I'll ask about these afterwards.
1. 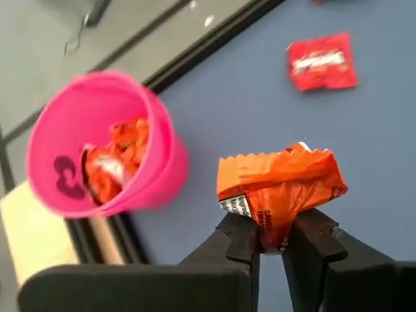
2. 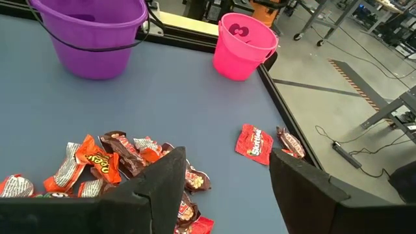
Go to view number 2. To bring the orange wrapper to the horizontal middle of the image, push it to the right.
